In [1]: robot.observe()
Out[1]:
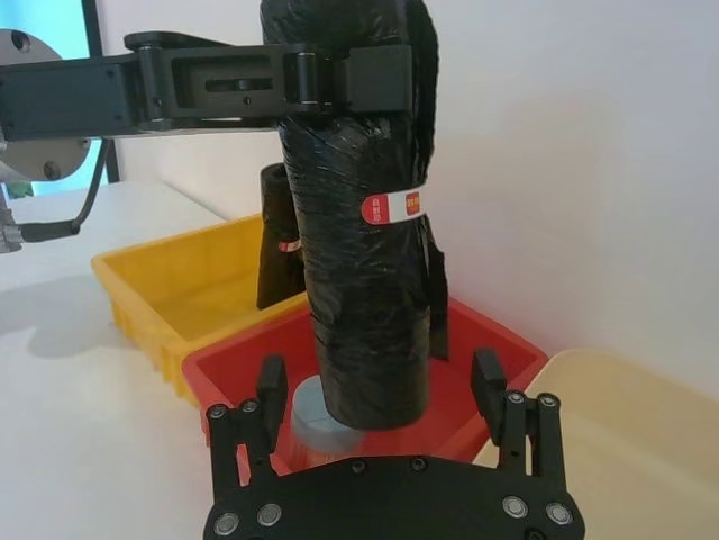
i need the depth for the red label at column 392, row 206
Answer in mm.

147 mm

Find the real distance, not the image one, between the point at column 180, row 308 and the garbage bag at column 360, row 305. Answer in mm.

365 mm

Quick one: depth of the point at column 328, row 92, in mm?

129 mm

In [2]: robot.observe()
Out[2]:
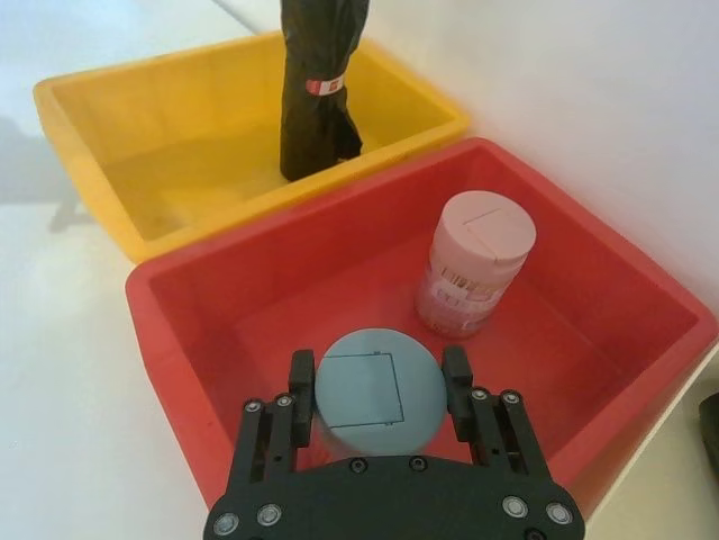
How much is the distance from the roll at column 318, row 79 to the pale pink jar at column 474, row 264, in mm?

151 mm

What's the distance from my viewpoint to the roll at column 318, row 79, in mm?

272 mm

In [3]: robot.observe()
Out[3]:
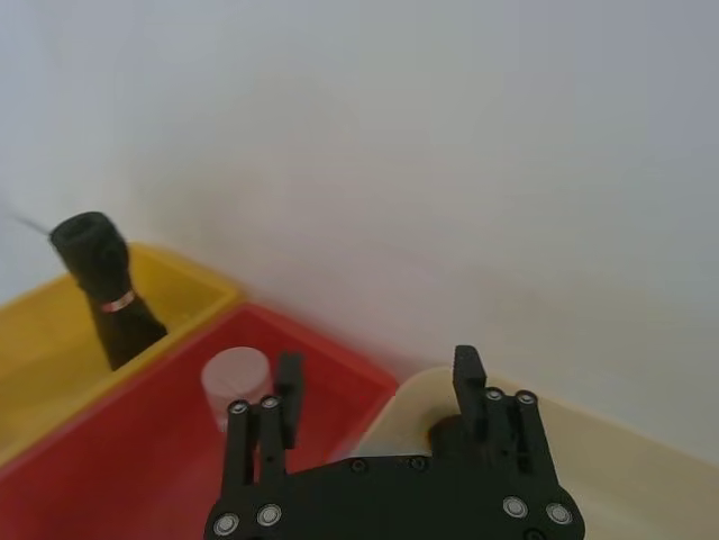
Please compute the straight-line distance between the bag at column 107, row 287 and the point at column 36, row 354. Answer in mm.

153 mm

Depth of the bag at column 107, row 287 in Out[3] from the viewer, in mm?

367 mm

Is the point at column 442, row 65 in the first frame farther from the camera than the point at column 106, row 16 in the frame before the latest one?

nope

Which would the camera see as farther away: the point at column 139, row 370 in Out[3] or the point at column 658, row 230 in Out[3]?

the point at column 139, row 370 in Out[3]

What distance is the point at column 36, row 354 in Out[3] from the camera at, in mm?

439 mm

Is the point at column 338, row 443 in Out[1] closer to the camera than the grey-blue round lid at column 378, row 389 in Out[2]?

nope

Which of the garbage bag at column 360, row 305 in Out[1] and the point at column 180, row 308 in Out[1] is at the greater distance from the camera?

the point at column 180, row 308 in Out[1]

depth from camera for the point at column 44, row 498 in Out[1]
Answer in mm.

292 mm

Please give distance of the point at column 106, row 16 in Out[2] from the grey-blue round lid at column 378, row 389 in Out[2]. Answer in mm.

545 mm

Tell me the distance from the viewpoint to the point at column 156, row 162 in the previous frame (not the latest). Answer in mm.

345 mm

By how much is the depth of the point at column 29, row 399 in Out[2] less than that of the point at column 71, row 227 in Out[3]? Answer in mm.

118 mm

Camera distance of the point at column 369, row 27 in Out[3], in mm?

256 mm

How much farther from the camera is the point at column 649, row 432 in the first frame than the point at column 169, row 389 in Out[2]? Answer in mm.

189 mm

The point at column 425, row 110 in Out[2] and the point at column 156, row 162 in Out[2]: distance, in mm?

212 mm

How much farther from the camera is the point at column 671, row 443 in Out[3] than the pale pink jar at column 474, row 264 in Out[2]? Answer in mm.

72 mm

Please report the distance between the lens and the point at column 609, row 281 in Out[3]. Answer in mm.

259 mm

